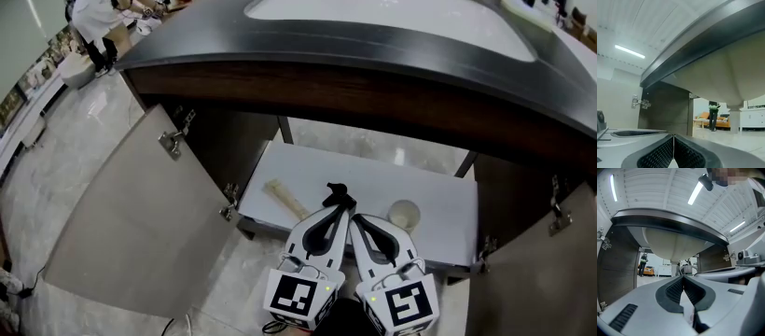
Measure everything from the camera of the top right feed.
### Point (637, 82) vs point (734, 135): how much deeper into the scene is the first, in m?
around 2.30 m

### Say which is more distant from the camera: point (620, 73) or point (711, 117).
point (620, 73)

### distance camera point (600, 90)
Measure in m.
around 0.26 m

